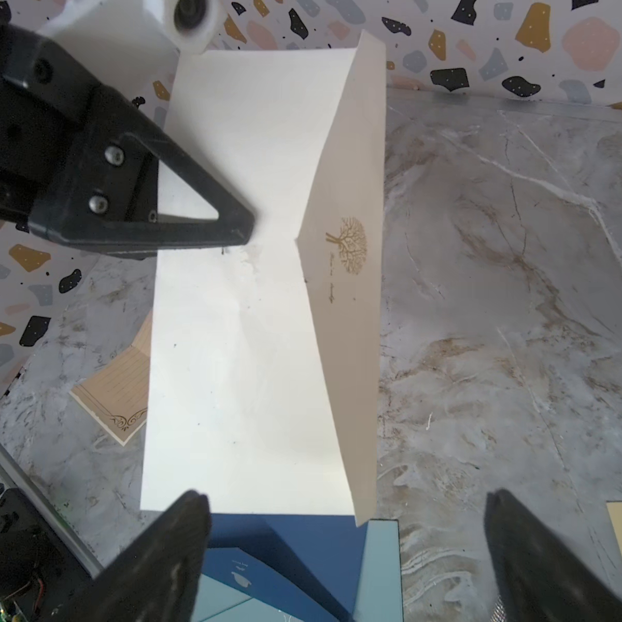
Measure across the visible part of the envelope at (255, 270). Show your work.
Actual size: about 11.1 cm
Edge pixels: (157, 264), (380, 279)
Size in pixels = sqrt((380 - 157)^2 + (279 - 264)^2) = 224 px
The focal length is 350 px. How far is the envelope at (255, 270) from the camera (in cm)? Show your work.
Distance = focal length * actual size / size in pixels = 350 * 11.1 / 224 = 17.3 cm
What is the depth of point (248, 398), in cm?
16.5
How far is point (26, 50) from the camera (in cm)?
12.2
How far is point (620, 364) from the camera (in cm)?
32.8
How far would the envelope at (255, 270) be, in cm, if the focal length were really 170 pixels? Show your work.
Distance = focal length * actual size / size in pixels = 170 * 11.1 / 224 = 8.4 cm
